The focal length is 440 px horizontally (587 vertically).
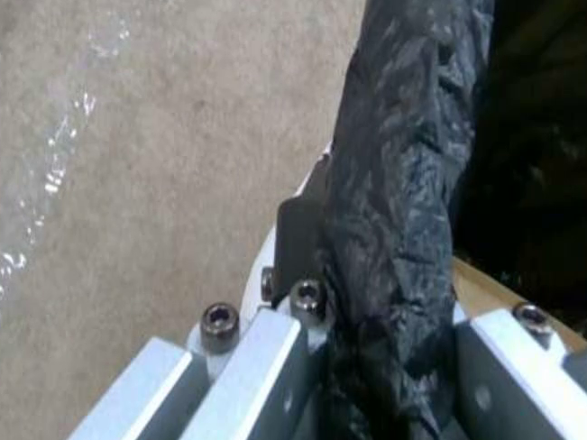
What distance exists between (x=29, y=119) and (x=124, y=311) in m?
0.22

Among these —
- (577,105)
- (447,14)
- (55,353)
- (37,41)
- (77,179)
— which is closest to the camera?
(447,14)

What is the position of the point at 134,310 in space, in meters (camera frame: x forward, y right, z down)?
(0.466, -0.166, 0.071)

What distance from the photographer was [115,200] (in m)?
0.51

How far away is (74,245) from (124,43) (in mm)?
231

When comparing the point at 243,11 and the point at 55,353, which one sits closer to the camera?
the point at 55,353

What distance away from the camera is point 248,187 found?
21.77 inches

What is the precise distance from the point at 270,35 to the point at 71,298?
0.39m

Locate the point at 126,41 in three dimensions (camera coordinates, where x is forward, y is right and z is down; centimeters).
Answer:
(59.3, -22.7, -18.3)

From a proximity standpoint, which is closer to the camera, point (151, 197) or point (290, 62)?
point (151, 197)

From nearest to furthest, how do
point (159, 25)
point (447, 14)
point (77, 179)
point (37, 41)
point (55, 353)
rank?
point (447, 14) → point (55, 353) → point (77, 179) → point (37, 41) → point (159, 25)

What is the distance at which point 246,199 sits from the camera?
0.55 meters

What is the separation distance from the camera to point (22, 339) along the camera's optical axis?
1.416 ft

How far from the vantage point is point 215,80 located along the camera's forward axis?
603 millimetres

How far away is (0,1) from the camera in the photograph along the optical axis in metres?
0.57

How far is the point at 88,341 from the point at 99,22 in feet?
1.09

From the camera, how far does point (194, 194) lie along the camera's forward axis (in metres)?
0.53

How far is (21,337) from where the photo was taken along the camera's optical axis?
1.415 ft

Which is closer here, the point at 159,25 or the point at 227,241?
the point at 227,241

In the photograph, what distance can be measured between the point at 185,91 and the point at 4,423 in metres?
0.34

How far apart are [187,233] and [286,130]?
17.8 centimetres

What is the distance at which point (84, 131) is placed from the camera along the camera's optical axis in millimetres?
527

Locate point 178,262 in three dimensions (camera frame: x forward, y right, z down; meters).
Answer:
(0.496, -0.129, 0.035)
